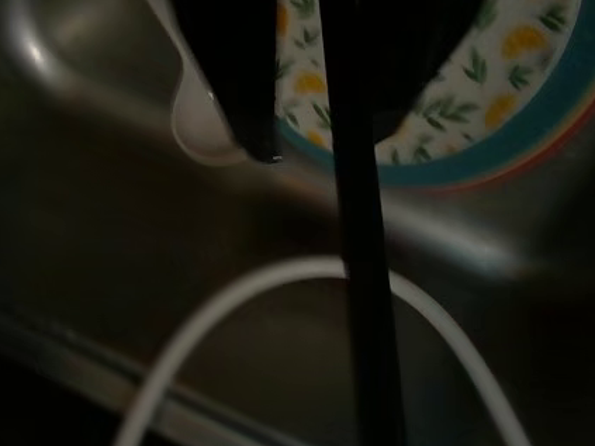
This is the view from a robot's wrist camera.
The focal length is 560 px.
Along the viewing direction, how far away is point <473, 282>?
1: 39cm
2: 73cm
1
what is distance of the white spoon-like handle at <183, 104> to the camera
1: 62cm
2: 39cm
2
Tell which is farther away: point <6, 11> or point <120, 429>.
1: point <120, 429>
2: point <6, 11>
2
distance from camera to point <255, 151>?
1: 6cm
2: 10cm
3: 3cm
2
point <267, 317> vs point <450, 114>, which is further away
1: point <450, 114>
2: point <267, 317>
2
i need the depth for point <148, 196>
1: 39cm
2: 24cm
3: 64cm
4: 14cm
1
